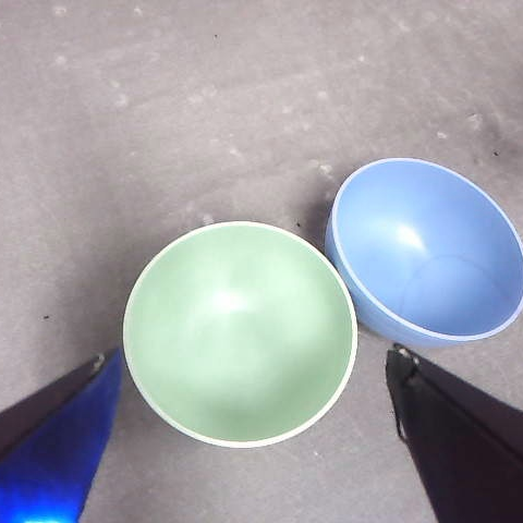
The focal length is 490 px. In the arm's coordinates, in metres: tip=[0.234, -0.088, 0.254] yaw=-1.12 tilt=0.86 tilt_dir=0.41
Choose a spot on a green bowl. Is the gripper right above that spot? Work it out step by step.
Green bowl: pixel (238, 332)
Going straight down, the gripper lands at: (237, 471)
Error right in the image ≈ -0.001 m
Error up in the image ≈ 0.103 m
Image right, in the arm's axes = (cos(yaw), sin(yaw)) = (cos(-1.12), sin(-1.12)) = (0.436, -0.900)
Image up, in the arm's axes = (-sin(yaw), cos(yaw)) = (0.900, 0.436)
Move = error right × image right + error up × image up = -0.001 × (0.436, -0.900) + 0.103 × (0.900, 0.436) = (0.092, 0.046) m
Target = tip + move = (0.234, -0.088) + (0.092, 0.046) = (0.326, -0.042) m
Length of the move = √(0.092² + 0.046²) = 0.103 m
Lined up (within 0.02 m)? 0.103 ≥ 0.02, so no
